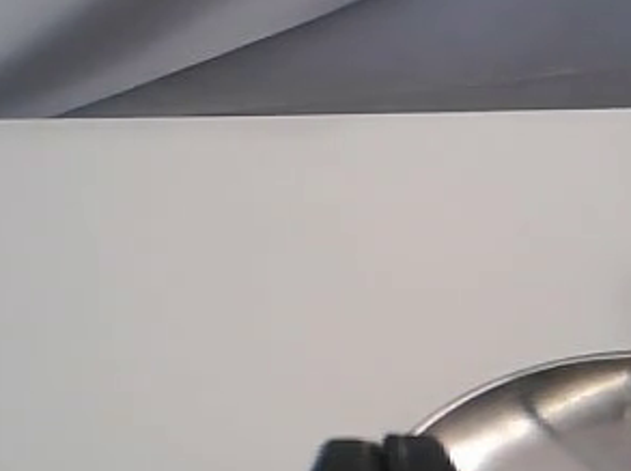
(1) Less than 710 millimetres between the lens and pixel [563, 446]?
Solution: yes
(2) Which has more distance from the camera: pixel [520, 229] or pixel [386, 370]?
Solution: pixel [520, 229]
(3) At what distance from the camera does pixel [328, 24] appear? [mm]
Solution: 1006 millimetres
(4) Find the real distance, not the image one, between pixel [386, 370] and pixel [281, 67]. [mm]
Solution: 642 millimetres
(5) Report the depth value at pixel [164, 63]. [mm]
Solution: 1001 millimetres
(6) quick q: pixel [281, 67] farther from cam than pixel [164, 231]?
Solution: yes
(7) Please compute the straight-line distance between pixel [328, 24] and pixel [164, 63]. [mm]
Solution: 157 millimetres
